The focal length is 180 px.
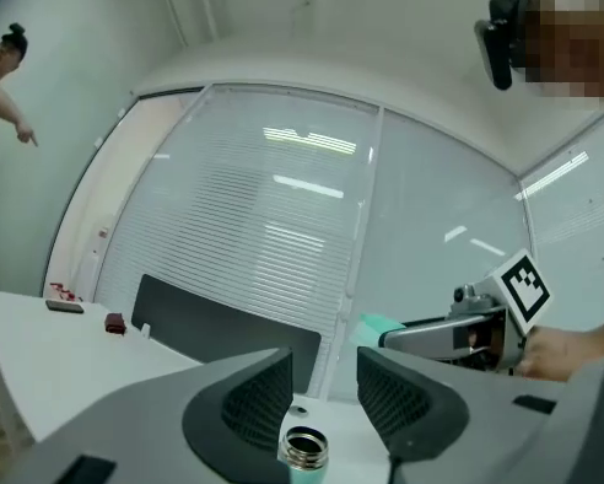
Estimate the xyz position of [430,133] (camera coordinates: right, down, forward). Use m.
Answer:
(0.851, -0.774, 1.009)

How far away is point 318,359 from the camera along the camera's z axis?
2.024ft

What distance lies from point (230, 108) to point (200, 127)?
0.752 feet

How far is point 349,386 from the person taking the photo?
582 mm

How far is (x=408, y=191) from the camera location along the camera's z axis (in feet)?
2.793

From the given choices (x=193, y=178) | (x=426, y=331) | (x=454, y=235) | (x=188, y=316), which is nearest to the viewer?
(x=426, y=331)

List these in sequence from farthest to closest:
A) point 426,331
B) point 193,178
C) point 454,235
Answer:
point 193,178 → point 454,235 → point 426,331

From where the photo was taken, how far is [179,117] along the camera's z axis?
41.86 inches

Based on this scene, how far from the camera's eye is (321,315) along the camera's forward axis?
0.676 metres

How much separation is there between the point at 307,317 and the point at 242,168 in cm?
76.8

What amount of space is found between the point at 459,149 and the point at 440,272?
3.190 ft

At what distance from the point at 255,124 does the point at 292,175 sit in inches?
18.02

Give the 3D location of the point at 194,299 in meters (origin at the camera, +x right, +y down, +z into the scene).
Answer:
(-0.433, 0.219, 0.678)

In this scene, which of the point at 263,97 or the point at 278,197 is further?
the point at 263,97

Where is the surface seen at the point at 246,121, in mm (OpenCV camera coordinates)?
(-351, -737, 1032)

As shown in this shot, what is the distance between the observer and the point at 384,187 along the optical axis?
2.815 feet

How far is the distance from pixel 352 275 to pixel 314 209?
33.7 centimetres

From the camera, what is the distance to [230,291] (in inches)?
28.11

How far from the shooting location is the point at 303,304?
0.692 m

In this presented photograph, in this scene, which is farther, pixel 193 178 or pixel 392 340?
pixel 193 178

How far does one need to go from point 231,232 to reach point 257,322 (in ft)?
1.289

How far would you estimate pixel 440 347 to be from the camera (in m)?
0.110

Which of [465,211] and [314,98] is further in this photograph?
[314,98]
